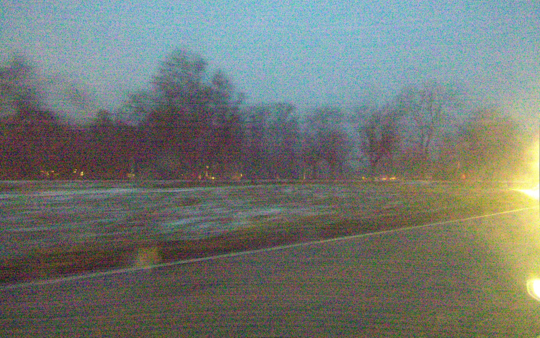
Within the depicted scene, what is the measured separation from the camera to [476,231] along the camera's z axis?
6929 mm

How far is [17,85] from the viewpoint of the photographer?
17.0 meters

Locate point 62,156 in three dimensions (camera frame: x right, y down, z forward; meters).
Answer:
(-44.59, -3.03, 58.84)

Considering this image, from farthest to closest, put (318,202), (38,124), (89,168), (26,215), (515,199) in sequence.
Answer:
(89,168), (38,124), (515,199), (318,202), (26,215)

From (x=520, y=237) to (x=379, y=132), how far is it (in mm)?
19016

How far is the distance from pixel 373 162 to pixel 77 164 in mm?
64025

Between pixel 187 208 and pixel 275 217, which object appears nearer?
pixel 275 217

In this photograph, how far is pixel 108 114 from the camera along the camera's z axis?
7283 cm

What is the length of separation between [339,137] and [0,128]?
25.7m

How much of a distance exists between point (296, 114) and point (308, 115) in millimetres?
3027

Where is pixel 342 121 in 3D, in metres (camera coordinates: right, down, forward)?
(7.24, -4.87, 28.60)

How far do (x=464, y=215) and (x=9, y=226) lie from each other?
42.1 ft

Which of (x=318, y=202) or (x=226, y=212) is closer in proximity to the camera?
(x=226, y=212)

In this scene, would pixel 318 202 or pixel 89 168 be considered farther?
pixel 89 168

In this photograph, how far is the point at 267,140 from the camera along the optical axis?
30177mm

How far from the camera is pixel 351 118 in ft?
101

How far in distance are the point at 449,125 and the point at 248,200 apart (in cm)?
2941

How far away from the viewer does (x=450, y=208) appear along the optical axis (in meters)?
10.7

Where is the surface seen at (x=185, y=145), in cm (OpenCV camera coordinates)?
(-661, -189, 2116)

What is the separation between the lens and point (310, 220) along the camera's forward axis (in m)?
7.59

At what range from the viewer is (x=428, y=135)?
50771mm

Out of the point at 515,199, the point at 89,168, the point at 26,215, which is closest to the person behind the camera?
the point at 26,215

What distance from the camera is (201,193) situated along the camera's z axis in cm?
1390
